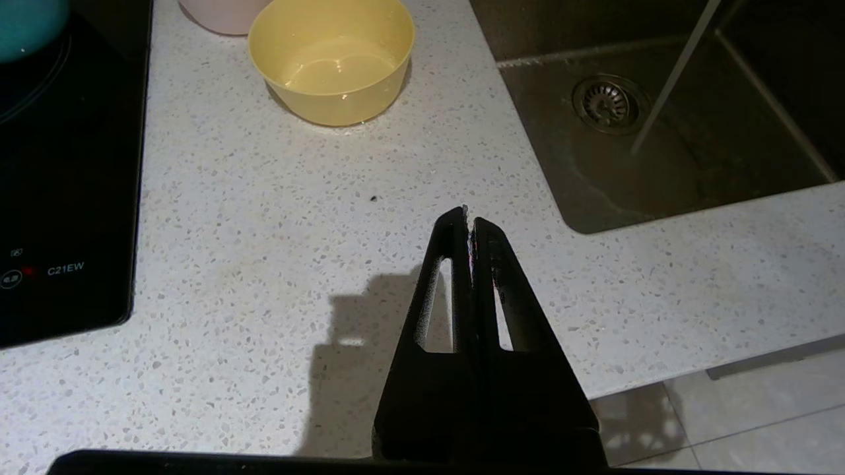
### Give me the depth of the stove. Measure in cm.
32.7

### Give me the depth of the drain at pixel x=608, y=99. Measure in cm.
61.8

### Give me the depth of the yellow bowl. Measure in cm.
34.9

### how wide would u say the drain at pixel x=608, y=99 is
Measure in cm.
10.9

